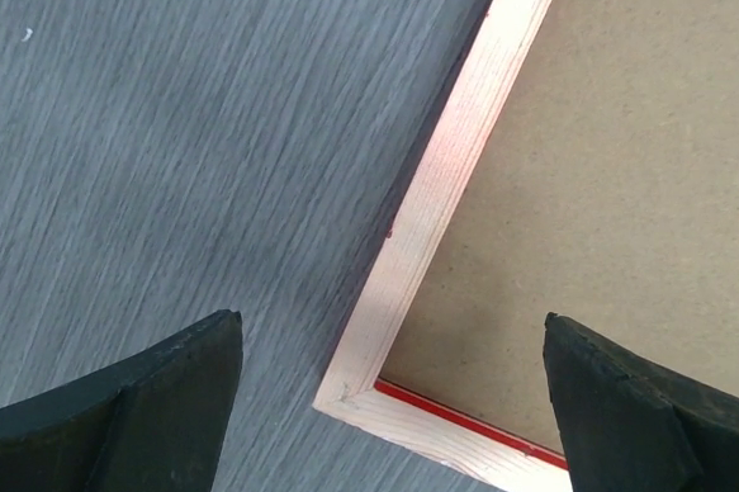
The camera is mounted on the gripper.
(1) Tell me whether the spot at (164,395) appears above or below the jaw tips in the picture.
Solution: below
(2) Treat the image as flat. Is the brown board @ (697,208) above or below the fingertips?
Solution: above
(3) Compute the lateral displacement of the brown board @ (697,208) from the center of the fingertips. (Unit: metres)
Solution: 0.096 to the right
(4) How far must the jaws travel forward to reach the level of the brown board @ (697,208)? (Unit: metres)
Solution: 0.040
